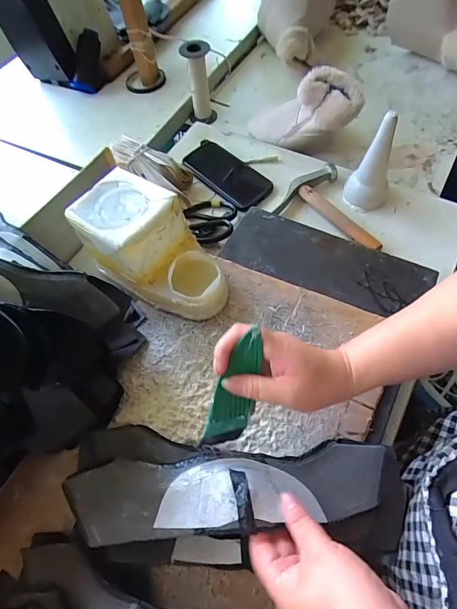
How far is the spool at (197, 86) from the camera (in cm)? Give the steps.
Opposite edges: (193, 40), (200, 121)
Actual size ≈ 16.7 cm
Size in pixels = √((200 − 193)² + (121 − 40)²) = 81 px
Focal length ≈ 370 px
Depth = focal length × actual size ÷ size in pixels = 370 × 16.7 ÷ 81 = 76.3 cm
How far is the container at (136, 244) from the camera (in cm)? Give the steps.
Opposite edges: (105, 175), (209, 319)
Actual size ≈ 23.6 cm
Size in pixels = √((209 − 105)² + (319 − 175)²) = 178 px
Depth = focal length × actual size ÷ size in pixels = 370 × 23.6 ÷ 178 = 49.1 cm
